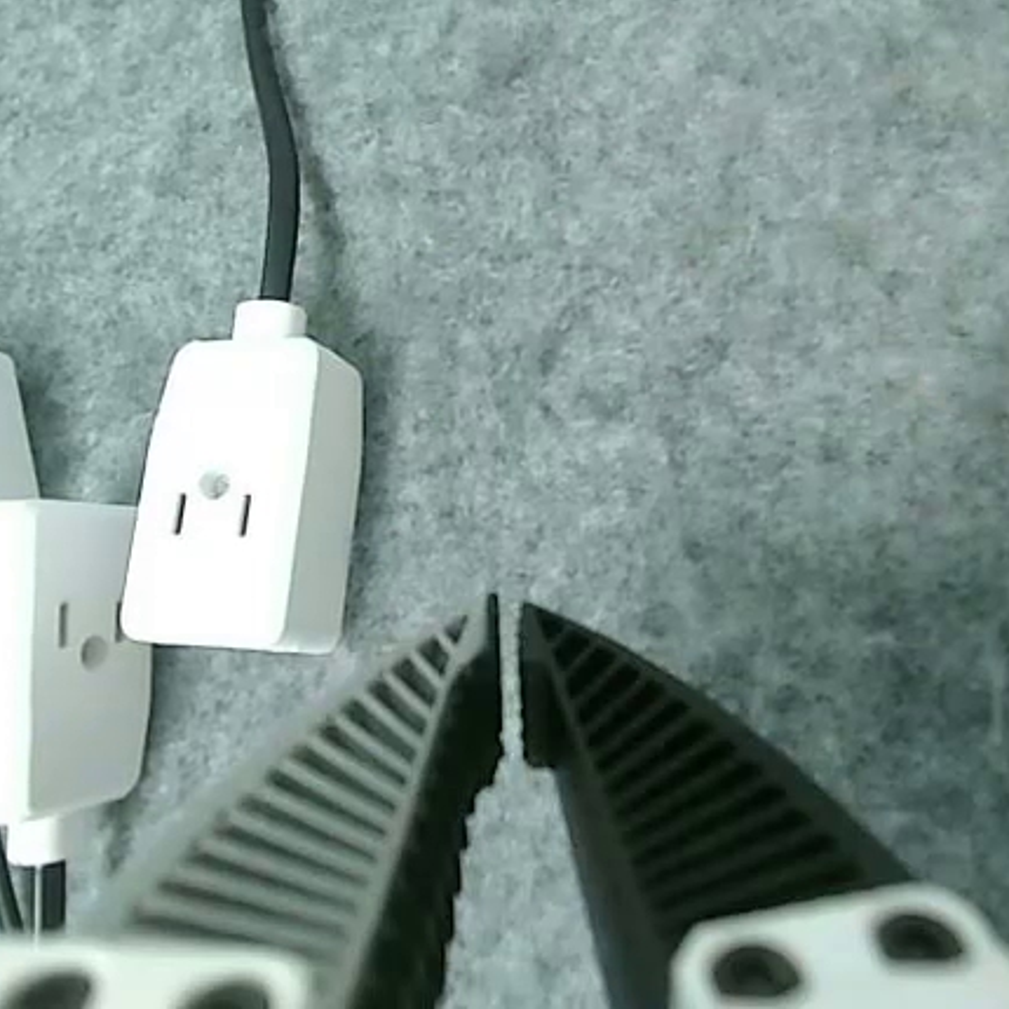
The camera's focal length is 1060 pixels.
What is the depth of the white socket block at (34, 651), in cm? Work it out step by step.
True span ≈ 4.8 cm
Edge pixels: (31, 503), (39, 817)
Span in the image = √((39 - 31)² + (817 - 503)²) = 314 px
Distance = focal length × true span / span in the image = 1060 × 4.8 / 314 = 16.2 cm
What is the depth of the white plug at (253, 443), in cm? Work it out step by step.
True span ≈ 5.7 cm
Edge pixels: (229, 647), (271, 300)
Span in the image = √((271 - 229)² + (647 - 300)²) = 350 px
Distance = focal length × true span / span in the image = 1060 × 5.7 / 350 = 17.3 cm
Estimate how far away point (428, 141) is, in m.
0.193
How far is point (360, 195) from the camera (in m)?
0.196
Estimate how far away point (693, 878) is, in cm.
8.2
